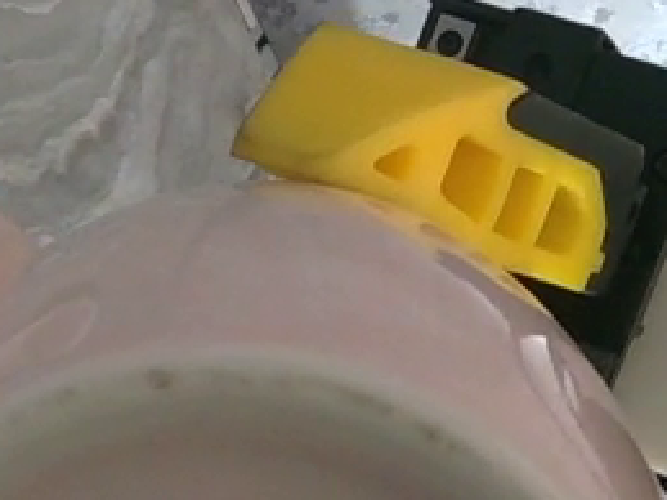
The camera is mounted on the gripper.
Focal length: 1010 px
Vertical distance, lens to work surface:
357 mm
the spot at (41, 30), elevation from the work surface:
0 mm
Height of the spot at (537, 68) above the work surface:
302 mm
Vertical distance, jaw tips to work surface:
309 mm
